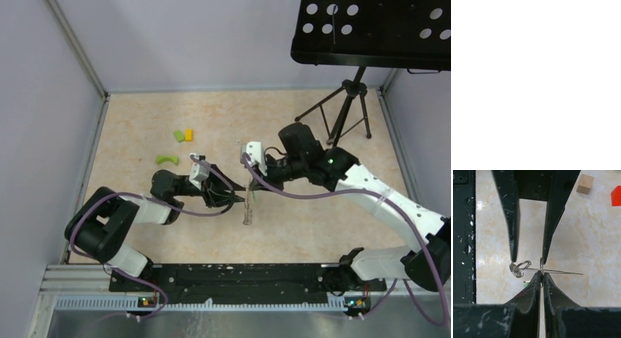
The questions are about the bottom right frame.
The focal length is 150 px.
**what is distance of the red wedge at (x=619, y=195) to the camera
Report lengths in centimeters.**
34.6 centimeters

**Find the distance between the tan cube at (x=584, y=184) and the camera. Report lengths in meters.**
0.341 meters

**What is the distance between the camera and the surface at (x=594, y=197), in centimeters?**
36.8 centimeters

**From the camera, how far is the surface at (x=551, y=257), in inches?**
14.0 inches

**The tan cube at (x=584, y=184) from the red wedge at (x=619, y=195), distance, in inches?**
3.5 inches

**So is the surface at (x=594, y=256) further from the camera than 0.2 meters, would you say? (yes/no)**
yes

